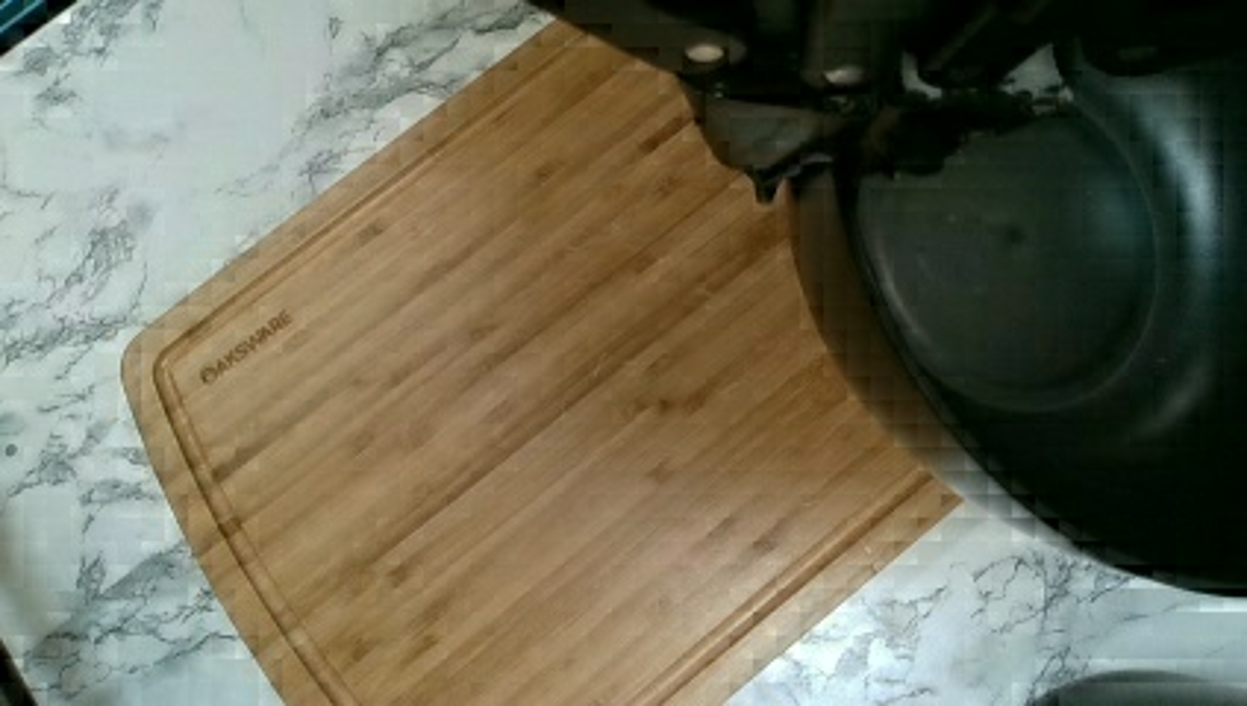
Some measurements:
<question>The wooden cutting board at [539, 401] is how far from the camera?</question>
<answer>41.3 centimeters</answer>
